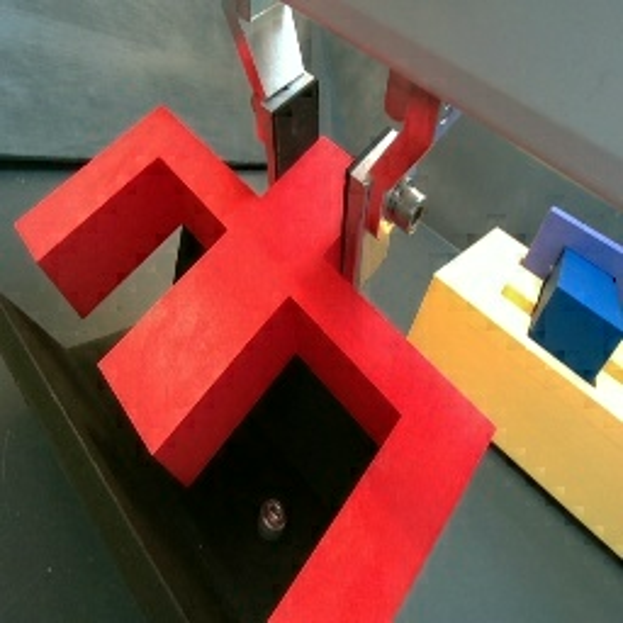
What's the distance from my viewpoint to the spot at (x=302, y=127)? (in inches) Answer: It's about 5.6 inches away.
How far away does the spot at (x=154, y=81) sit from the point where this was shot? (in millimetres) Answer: About 331 millimetres.
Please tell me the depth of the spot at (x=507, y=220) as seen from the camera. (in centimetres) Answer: It's roughly 47.7 centimetres from the lens.
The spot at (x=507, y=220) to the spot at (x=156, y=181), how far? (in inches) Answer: 18.0 inches
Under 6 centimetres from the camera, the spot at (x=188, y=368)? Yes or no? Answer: no
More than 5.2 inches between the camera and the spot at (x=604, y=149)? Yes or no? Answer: no
